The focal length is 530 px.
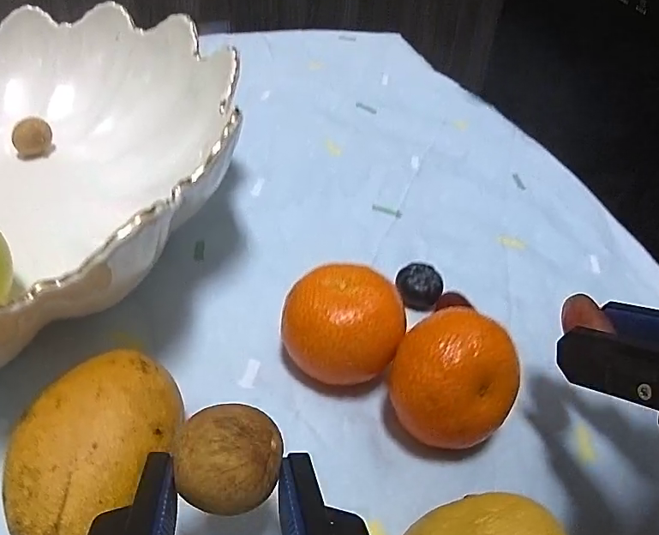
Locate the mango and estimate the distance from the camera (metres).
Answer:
(88, 469), 0.123 metres

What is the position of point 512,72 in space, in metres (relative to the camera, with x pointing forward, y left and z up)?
(0.728, -0.283, 0.295)

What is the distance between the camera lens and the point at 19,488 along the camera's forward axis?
4.62 inches

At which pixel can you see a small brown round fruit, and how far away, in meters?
(227,458), 0.103 meters

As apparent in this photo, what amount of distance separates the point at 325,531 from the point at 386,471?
0.089 m

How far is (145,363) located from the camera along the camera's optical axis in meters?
0.152

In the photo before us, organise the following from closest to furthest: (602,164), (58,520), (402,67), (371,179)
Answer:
(58,520)
(371,179)
(402,67)
(602,164)

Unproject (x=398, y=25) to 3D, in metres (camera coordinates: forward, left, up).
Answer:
(0.708, -0.111, 0.351)

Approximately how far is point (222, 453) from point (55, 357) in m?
0.110

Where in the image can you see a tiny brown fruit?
(32, 135)

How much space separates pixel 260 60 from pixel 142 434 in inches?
12.90

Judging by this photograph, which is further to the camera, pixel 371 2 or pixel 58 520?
pixel 371 2

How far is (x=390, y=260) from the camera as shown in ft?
0.796

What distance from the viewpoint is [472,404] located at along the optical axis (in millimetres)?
159

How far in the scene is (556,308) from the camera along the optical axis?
0.236 metres

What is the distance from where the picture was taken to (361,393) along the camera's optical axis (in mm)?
189

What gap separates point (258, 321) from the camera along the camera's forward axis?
0.207 meters

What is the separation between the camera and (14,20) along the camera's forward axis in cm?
27.7

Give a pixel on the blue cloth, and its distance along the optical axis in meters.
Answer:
(320,165), 0.292 meters

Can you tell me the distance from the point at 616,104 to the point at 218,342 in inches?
24.11

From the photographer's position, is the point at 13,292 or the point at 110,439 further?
the point at 13,292
